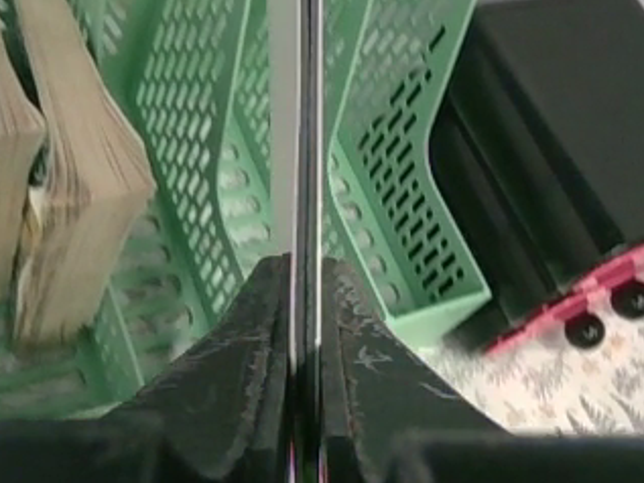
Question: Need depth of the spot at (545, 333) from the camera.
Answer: 0.706 m

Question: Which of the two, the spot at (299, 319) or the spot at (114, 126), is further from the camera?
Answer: the spot at (114, 126)

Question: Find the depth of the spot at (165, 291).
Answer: 0.605 m

